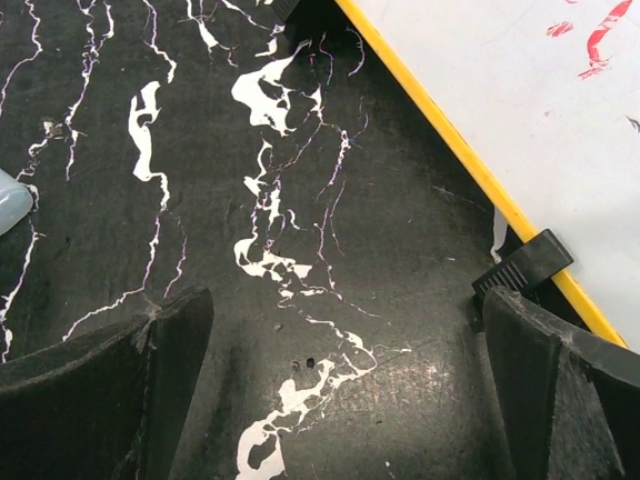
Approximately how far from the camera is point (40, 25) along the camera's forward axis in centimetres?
24.9

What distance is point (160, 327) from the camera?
115 millimetres

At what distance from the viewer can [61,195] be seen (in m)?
0.208

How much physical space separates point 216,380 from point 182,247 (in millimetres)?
54

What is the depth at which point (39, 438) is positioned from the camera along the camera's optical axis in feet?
0.247

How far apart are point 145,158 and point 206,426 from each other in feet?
0.371

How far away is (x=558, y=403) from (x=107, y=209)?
7.08 inches

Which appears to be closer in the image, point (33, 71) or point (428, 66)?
point (428, 66)

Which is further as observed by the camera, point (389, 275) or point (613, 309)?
point (389, 275)

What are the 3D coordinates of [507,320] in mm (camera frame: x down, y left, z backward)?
(21, -48, -120)

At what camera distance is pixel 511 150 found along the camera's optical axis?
154 millimetres

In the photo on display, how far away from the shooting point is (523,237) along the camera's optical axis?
0.154 metres

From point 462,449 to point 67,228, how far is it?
17.1 centimetres

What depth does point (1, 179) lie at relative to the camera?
20.0 cm

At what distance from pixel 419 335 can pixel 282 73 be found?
0.438 feet

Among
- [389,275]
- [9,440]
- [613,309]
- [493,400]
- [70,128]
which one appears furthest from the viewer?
[70,128]

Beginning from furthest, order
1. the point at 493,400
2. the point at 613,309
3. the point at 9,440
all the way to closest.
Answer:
1. the point at 493,400
2. the point at 613,309
3. the point at 9,440

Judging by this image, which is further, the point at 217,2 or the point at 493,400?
the point at 217,2

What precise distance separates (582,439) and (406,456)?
0.285 feet

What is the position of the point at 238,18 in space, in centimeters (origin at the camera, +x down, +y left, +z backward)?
(-10.9, 3.9, -24.0)

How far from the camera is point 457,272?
0.584 feet

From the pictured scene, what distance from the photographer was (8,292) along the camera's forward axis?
19.3 cm

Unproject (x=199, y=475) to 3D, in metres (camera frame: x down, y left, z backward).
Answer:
(0.076, 0.039, -0.160)
